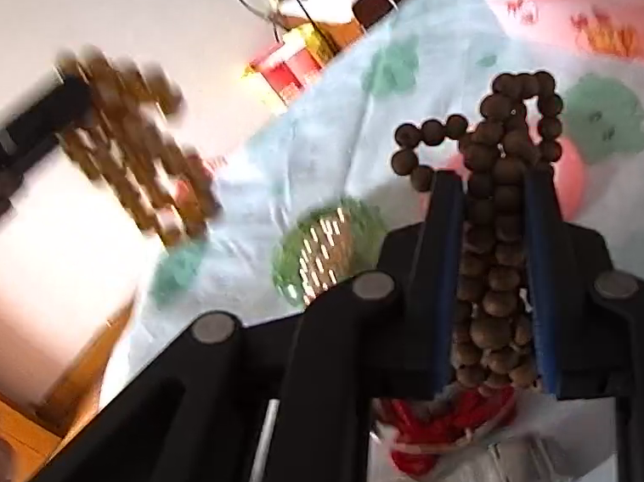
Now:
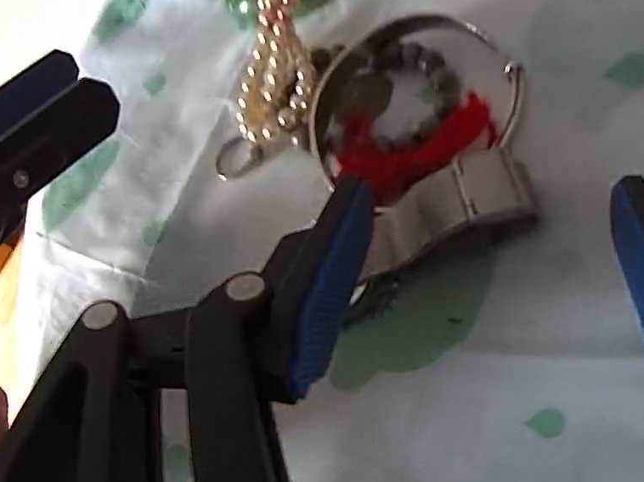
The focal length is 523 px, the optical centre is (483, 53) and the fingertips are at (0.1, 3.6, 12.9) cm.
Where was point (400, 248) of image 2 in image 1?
out of view
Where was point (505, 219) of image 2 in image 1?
out of view
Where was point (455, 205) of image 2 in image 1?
[493, 481]
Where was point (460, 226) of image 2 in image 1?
out of view
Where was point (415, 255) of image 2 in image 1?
out of view
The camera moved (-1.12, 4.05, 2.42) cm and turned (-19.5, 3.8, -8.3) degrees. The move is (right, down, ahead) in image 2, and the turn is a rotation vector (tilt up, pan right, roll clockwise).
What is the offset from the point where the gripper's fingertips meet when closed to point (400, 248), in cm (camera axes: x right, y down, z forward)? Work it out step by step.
Match in image 1: out of view, so can't triangulate
Depth: about 12.5 cm
Right of the camera: about -2.1 cm
Down from the camera: about 4.9 cm
From the fingertips = (right, down, depth) - fingertips = (-2.1, 4.9, 12.5) - (0.1, 3.6, 12.9) = (-2.2, 1.3, -0.4) cm
Between the fingers? maybe
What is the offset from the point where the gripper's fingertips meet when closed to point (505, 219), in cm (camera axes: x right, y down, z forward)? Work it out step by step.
Match in image 1: out of view, so can't triangulate
Depth: about 12.0 cm
Right of the camera: about 0.5 cm
Down from the camera: about 4.0 cm
From the fingertips = (right, down, depth) - fingertips = (0.5, 4.0, 12.0) - (0.1, 3.6, 12.9) = (0.4, 0.4, -0.9) cm
Between the fingers? yes
